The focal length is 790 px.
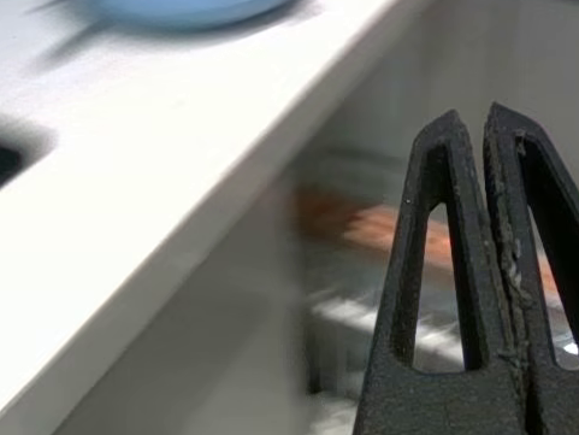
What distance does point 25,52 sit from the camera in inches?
21.92

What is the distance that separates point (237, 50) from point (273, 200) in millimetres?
111

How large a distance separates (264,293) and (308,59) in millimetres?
183

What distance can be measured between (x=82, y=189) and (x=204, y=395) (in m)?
0.197

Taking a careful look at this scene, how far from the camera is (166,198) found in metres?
0.432

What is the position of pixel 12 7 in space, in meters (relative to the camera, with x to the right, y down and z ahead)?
(-0.200, -0.154, 0.612)

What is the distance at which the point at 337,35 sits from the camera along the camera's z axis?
56.5 centimetres

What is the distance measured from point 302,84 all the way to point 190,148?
93mm

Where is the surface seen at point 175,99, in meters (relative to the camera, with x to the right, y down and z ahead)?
(-0.069, -0.074, 0.505)

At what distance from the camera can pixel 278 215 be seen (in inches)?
23.64

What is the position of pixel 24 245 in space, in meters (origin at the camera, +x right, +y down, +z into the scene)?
(-0.126, 0.013, 0.409)

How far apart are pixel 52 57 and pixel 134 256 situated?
0.707ft

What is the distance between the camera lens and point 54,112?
1.641 feet

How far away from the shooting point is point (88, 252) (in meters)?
0.402

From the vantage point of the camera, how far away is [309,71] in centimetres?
52.7

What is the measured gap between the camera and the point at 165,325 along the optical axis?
49.0 cm

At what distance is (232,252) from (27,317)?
19.0 centimetres

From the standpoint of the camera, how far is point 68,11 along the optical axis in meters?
0.603
